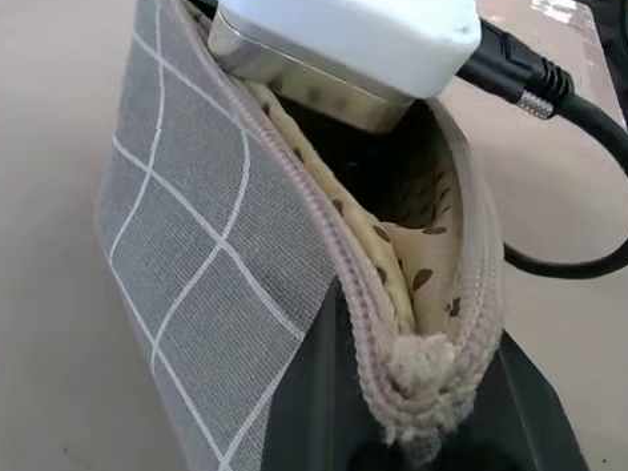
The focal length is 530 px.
- Compute the depth of pixel column 298, row 204 in camera coordinates. Report lengths in cm. Answer in JSON.
- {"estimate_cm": 8.8}
- How far is the grey plaid pouch at pixel column 188, row 262 from where the picture was taken (cm)? Answer in JSON.
- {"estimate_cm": 12.2}
- Figure out whether pixel column 511, row 56 or pixel column 466, row 221 is nearer the camera. Answer in JSON.
- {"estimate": "pixel column 466, row 221"}
- i need the depth for pixel column 290, row 93
Report lengths in cm. Answer in JSON.
- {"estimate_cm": 9.8}
- Estimate the camera's range to pixel column 411, row 438. Report lengths in cm. Answer in JSON.
- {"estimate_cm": 5.7}
